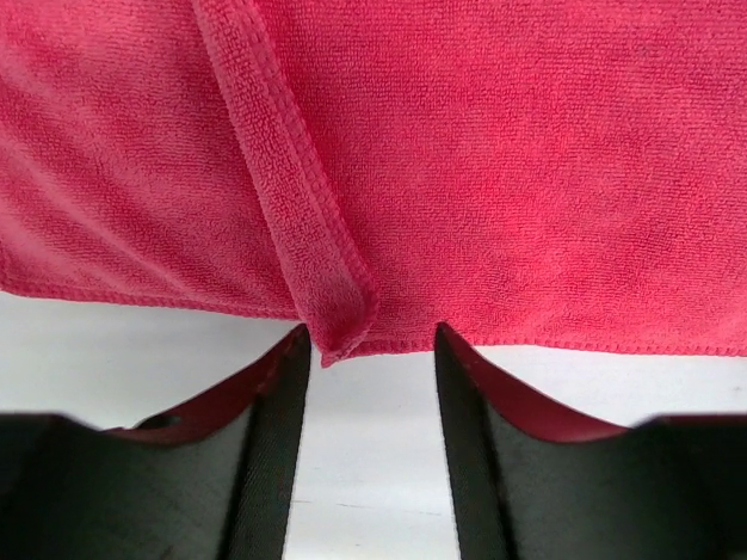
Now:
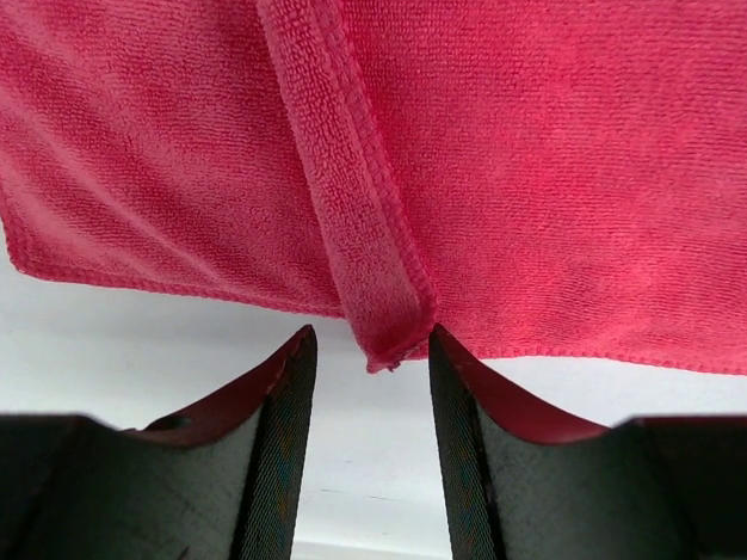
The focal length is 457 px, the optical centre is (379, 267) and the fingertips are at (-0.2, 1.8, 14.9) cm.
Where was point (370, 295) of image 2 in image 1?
[318, 291]
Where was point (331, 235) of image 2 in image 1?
[279, 238]
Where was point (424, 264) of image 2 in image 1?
[363, 262]
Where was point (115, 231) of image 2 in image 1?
[88, 247]
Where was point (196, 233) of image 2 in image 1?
[162, 245]
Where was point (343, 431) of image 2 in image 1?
[309, 437]
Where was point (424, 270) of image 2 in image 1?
[364, 267]
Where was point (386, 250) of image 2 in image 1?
[327, 249]
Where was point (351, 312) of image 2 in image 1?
[303, 310]
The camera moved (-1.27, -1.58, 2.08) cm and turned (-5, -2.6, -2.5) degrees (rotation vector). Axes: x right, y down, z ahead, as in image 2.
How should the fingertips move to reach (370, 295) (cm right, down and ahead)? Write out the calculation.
In image 1: (318, 291)
Lens distortion: small
With the camera's turn undone = (318, 291) rotated by (5, 2.6, 2.5) degrees = (339, 249)
Shift in y = 249 − 295 = -46 px
Pixels from centre = 249 − 267 = -18 px
Depth = (focal length × move down − pixels from centre × move ahead) ÷ shift = (457 × (-1.58) − (-18) × 2.08) ÷ (-46) = (-722.06 − (-37.44)) ÷ (-46) = -684.62 ÷ (-46) = 14.9 cm
Right of the camera = (x − centre x) × depth ÷ focal length = (370 − 379) × 14.9 ÷ 457 = -0.3 cm
Down from the camera = (y − centre y) × depth ÷ focal length = (295 − 267) × 14.9 ÷ 457 = 0.9 cm
From the fingertips = (right, down, depth) − fingertips = (-0.3, 0.9, 14.9) − (-0.2, 1.8, 14.9) = (-0.1, -0.9, 0.0) cm
Between the fingers? maybe
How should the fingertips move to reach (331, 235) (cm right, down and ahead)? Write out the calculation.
In image 1: (279, 238)
Lens distortion: small
With the camera's turn undone = (279, 238) rotated by (5, 2.6, 2.5) degrees = (302, 194)
Shift in y = 194 − 235 = -41 px
Pixels from centre = 194 − 267 = -73 px
Depth = (focal length × move down − pixels from centre × move ahead) ÷ shift = (457 × (-1.58) − (-73) × 2.08) ÷ (-41) = (-722.06 − (-151.84)) ÷ (-41) = -570.22 ÷ (-41) = 13.9 cm
Right of the camera = (x − centre x) × depth ÷ focal length = (331 − 379) × 13.9 ÷ 457 = -1.5 cm
Down from the camera = (y − centre y) × depth ÷ focal length = (235 − 267) × 13.9 ÷ 457 = -1.0 cm
From the fingertips = (right, down, depth) − fingertips = (-1.5, -1.0, 13.9) − (-0.2, 1.8, 14.9) = (-1.3, -2.8, -1.0) cm
Between the fingers? no
